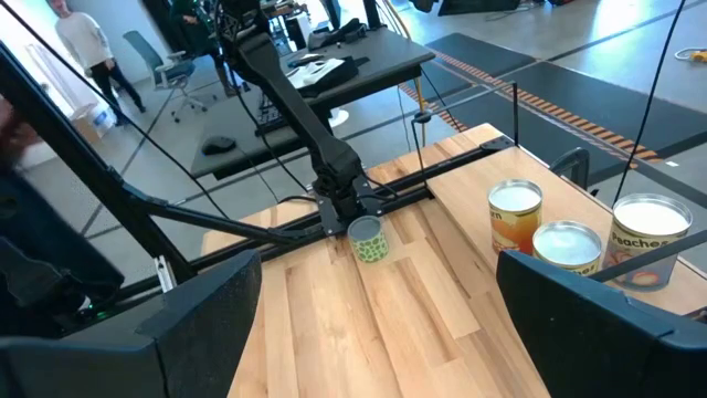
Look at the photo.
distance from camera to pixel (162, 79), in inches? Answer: Around 158.2 in
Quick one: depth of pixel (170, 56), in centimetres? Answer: Around 427.0 cm
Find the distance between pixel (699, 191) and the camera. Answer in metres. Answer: Around 1.550 m
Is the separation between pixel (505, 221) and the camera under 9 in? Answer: No
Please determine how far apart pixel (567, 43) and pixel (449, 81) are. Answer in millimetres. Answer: Around 1042 mm
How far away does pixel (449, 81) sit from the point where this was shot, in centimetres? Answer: Around 314.9 cm
